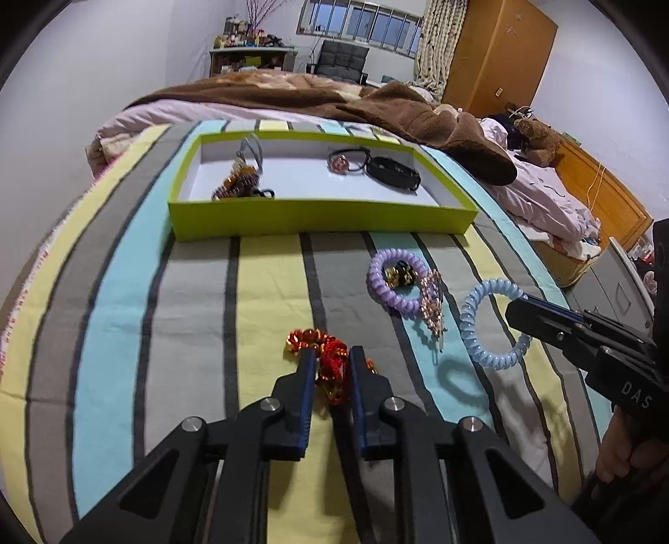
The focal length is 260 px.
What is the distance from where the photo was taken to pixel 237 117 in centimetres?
46.6

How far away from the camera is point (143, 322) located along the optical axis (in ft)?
0.393

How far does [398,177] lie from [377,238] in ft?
0.349

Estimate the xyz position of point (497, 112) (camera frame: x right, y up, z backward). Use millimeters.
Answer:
(1326, 1398, -1356)

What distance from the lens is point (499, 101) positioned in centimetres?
128.0

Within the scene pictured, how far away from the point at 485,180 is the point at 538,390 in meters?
0.627

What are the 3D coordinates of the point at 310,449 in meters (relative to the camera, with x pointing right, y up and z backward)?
(-0.009, -0.075, -0.103)

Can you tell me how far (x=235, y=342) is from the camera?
129 mm

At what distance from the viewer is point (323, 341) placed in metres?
0.131

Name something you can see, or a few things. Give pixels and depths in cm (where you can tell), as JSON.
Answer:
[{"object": "striped bedspread", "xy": [200, 317], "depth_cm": 13.2}, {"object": "lime green tray", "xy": [322, 220], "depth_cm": 18.6}, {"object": "grey tie", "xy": [250, 151]}, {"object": "pink charm", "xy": [338, 163], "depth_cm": 25.8}, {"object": "pink beaded clip", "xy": [435, 307], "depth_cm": 15.9}, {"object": "purple spiral tie", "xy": [399, 301]}]

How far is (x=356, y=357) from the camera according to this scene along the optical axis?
10.8cm

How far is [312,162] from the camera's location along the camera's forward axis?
0.269 meters

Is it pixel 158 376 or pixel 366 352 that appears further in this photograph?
pixel 366 352

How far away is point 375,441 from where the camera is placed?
0.065 m

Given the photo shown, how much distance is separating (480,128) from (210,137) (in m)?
0.717

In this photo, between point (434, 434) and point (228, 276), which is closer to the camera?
point (434, 434)
